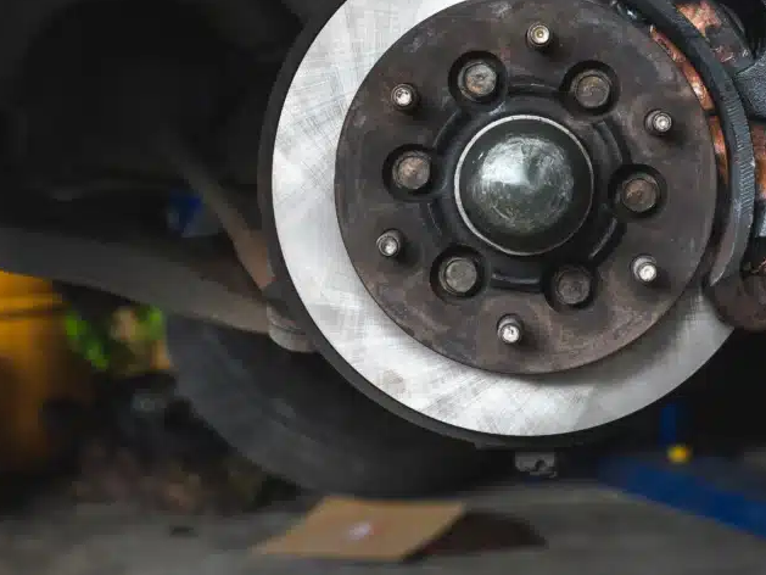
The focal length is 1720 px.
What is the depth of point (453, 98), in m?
0.861
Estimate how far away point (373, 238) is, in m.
0.860
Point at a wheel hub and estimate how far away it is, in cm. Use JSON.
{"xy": [526, 182], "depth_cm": 82.0}
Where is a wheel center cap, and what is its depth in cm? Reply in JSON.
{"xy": [525, 184], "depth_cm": 82.0}
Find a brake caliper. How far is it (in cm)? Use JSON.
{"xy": [730, 87], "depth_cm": 83.7}
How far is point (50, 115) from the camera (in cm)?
120.4
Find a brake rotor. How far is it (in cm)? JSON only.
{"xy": [453, 158], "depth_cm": 85.7}
